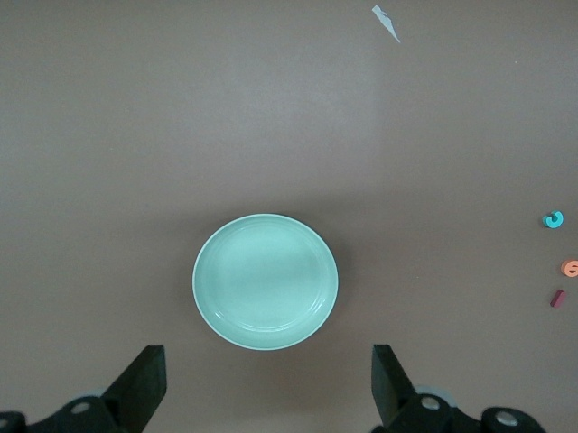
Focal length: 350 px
> Scanning this image right to left, as in Arabic, would you reach the white scrap at pixel 380,13 before or after the centre? Return JSON.
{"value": "before"}
> Seen from the wrist camera, should the robot steer its gripper left or right to approach the white scrap at pixel 380,13? Return JSON.
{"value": "right"}
